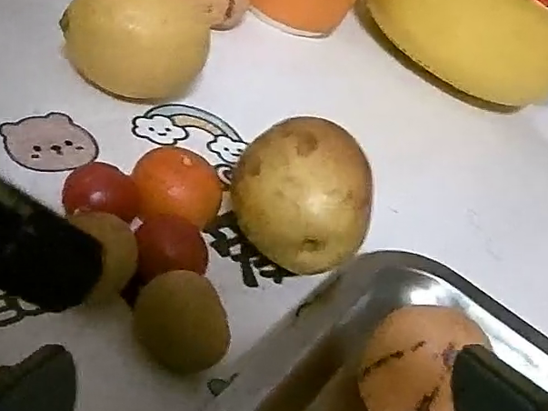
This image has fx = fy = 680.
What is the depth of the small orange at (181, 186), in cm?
22.9
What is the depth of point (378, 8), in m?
0.47
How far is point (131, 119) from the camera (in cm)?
28.1
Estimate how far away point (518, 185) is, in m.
0.41
